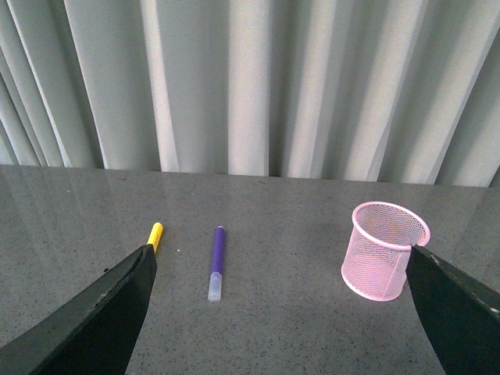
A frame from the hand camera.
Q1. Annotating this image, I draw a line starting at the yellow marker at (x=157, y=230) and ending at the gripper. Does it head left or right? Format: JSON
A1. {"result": "right"}

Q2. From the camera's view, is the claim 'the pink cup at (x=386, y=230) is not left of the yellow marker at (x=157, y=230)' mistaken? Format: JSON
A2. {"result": "no"}

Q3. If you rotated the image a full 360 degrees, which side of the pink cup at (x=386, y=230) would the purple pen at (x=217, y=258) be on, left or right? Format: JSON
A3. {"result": "left"}

